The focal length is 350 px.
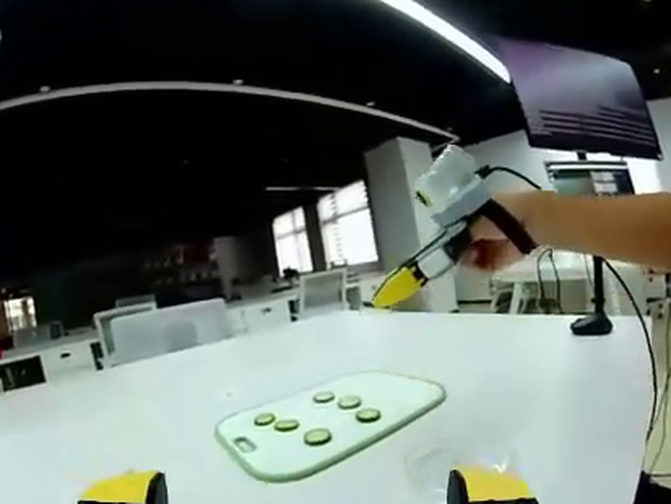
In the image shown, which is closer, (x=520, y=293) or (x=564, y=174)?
(x=564, y=174)

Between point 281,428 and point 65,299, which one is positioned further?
point 65,299

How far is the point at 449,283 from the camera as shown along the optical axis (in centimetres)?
465.3

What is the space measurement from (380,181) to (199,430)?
4.714m

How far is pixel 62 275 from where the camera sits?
3.018 metres

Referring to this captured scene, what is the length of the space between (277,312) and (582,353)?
96.18 inches

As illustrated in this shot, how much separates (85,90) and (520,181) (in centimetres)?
504.0

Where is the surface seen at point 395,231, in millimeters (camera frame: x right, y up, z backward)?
(835, 293, -4742)

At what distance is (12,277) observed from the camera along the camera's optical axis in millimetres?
2589

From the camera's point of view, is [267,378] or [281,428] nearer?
[281,428]

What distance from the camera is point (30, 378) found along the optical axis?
1601 mm

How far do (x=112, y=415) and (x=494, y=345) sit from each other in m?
0.732

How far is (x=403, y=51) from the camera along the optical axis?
2.926 meters

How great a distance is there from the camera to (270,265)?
480.7cm

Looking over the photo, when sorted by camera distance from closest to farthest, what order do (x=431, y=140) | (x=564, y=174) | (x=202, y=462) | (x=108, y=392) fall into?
(x=202, y=462) → (x=108, y=392) → (x=564, y=174) → (x=431, y=140)

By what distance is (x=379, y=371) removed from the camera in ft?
1.851

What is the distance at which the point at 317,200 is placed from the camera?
5.627 m

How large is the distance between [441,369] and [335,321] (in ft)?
2.329

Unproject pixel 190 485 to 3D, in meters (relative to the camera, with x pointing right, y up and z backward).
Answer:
(-0.143, -0.229, -0.262)

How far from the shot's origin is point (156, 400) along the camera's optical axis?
0.539 metres

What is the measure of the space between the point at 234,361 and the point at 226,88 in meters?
2.613

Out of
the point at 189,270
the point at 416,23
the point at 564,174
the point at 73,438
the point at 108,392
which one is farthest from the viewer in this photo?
the point at 189,270

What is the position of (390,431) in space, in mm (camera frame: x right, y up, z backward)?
(66, -199, -347)
